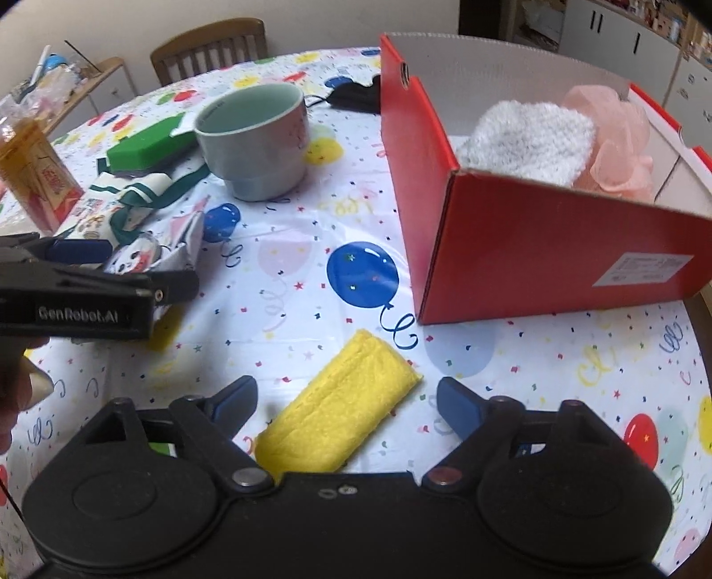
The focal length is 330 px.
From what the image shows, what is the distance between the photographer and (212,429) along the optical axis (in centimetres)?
7.8

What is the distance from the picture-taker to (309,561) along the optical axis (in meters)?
0.040

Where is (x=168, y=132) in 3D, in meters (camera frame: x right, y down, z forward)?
(-0.175, -0.164, 0.254)

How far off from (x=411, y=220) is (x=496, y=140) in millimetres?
91

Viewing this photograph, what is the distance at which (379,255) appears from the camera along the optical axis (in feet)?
0.693

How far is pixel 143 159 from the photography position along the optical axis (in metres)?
0.239

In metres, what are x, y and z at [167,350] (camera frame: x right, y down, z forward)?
(-0.115, 0.029, 0.186)

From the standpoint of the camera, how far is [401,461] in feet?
0.484

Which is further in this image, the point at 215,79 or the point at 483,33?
the point at 483,33

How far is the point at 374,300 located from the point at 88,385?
20.7cm

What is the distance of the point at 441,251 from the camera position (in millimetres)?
128

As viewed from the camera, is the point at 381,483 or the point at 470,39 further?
the point at 470,39

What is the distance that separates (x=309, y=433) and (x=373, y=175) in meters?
0.200

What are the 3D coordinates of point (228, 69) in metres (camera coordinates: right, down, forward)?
(-0.216, -0.414, 0.450)

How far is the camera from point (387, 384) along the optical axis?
6.02 inches

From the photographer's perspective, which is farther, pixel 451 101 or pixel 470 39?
pixel 451 101

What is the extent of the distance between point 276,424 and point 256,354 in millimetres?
50

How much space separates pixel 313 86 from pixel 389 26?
0.895 meters

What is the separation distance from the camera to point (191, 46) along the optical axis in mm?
781

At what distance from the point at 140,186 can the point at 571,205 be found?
1.007 feet

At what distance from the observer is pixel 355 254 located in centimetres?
21.3

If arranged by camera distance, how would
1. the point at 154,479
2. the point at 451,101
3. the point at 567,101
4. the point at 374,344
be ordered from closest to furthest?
the point at 154,479, the point at 374,344, the point at 567,101, the point at 451,101

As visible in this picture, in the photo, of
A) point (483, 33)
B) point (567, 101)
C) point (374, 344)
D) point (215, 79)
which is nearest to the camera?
point (374, 344)
